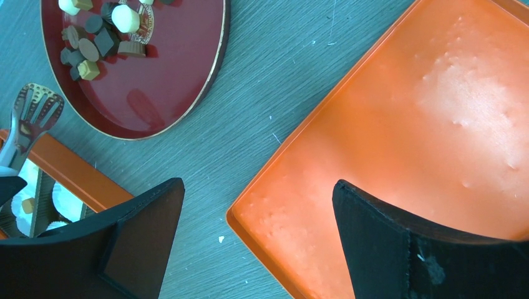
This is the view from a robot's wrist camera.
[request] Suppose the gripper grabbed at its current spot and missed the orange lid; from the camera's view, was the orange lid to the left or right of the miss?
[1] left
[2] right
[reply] 2
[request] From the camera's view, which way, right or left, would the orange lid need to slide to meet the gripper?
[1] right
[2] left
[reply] 2
